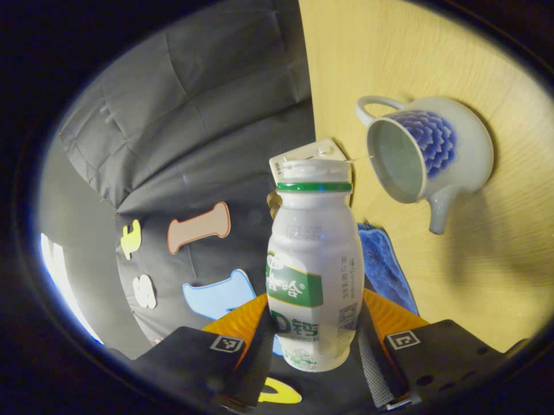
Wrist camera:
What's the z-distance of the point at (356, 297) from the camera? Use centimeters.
approximately 9 cm

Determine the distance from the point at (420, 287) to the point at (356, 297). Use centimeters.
approximately 26 cm

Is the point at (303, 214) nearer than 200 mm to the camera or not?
yes

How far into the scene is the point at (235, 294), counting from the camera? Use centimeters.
approximately 53 cm

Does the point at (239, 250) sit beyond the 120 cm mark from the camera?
no

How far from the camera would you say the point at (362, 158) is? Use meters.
approximately 0.32 m

